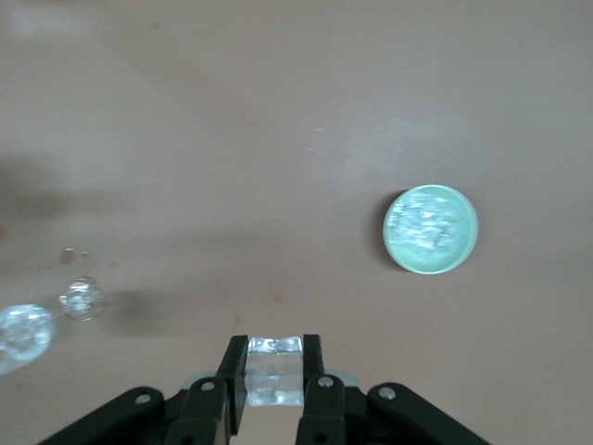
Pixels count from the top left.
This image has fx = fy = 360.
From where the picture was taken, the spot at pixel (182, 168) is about 23 in away.
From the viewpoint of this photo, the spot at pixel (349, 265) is 23 in away.
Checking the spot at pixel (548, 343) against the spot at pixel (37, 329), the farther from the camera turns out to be the spot at pixel (548, 343).
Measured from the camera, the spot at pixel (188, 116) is 23 in away.
